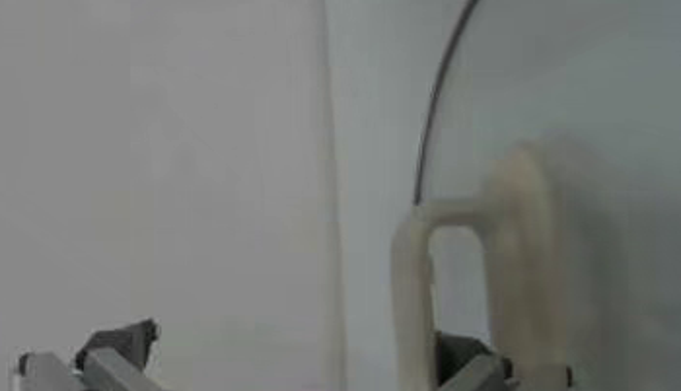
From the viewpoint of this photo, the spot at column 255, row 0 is fifty centimetres away.
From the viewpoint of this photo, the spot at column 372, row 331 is forty-four centimetres away.
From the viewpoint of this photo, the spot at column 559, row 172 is twenty-six centimetres away.
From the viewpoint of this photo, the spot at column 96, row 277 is forty-seven centimetres away.
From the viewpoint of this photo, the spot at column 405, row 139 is thirty-seven centimetres away.
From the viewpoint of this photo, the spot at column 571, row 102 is twenty-four centimetres away.
